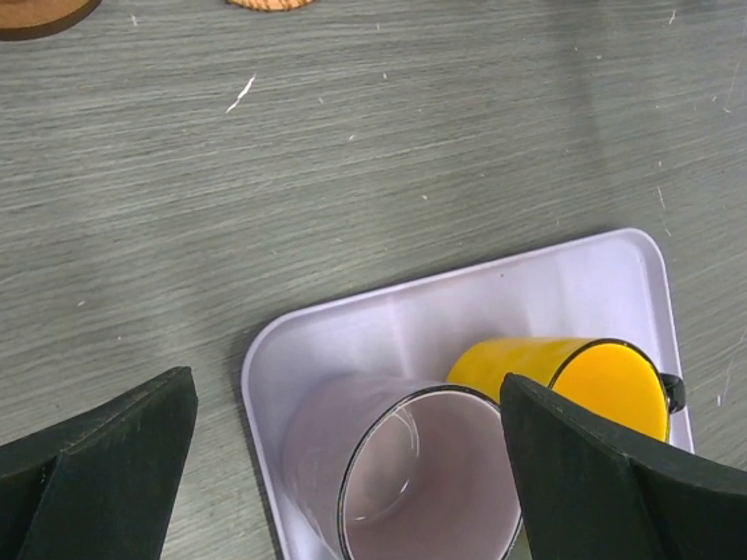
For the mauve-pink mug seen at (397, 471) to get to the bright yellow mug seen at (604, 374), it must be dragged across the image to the right.
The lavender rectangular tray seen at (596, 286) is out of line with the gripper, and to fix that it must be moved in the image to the left.
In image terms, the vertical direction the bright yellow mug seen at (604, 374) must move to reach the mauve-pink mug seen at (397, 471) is down.
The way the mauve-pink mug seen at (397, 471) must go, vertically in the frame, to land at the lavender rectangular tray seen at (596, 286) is up.
